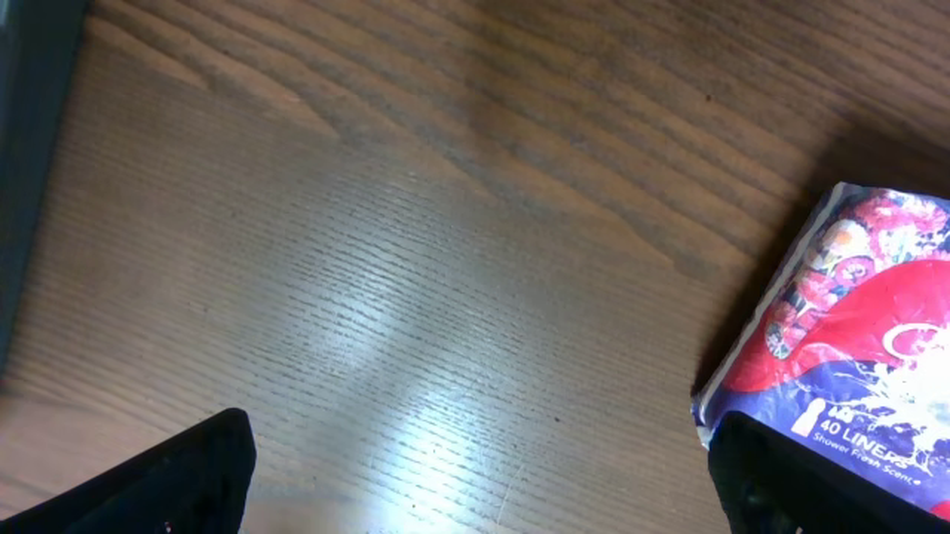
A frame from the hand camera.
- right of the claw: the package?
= Yes.
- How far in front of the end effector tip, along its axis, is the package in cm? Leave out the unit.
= 6.8
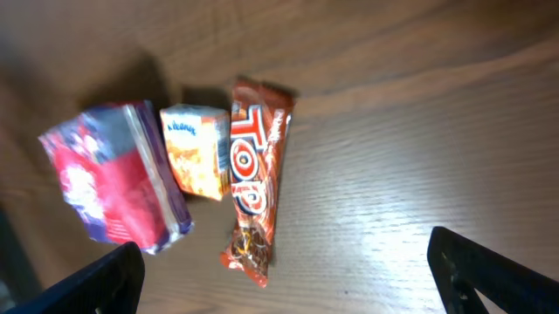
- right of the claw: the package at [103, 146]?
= No.
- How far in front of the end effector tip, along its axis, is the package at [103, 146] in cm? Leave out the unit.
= 11.9
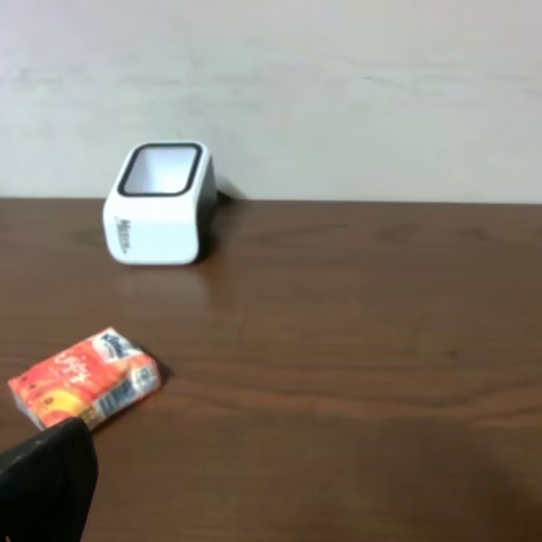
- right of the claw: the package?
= No.
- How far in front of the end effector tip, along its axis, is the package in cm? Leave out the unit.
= 18.9
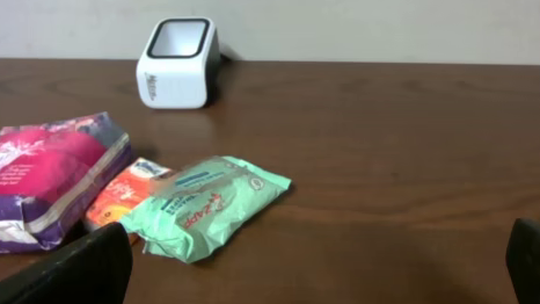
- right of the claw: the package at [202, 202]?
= No.
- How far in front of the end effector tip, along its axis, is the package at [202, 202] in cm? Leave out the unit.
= 17.0
